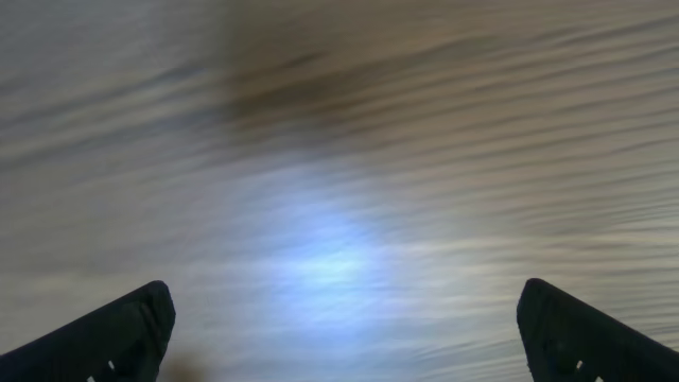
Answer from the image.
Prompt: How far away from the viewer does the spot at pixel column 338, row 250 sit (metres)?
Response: around 0.222 m

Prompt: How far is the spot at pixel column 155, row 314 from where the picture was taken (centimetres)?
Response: around 8.8 cm

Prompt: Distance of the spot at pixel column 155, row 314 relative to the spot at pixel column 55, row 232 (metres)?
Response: around 0.190 m

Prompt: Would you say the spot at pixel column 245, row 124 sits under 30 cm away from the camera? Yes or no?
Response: yes

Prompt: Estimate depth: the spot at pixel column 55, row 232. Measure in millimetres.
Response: around 221 mm

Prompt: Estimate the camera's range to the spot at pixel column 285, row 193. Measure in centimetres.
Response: around 21.7 cm

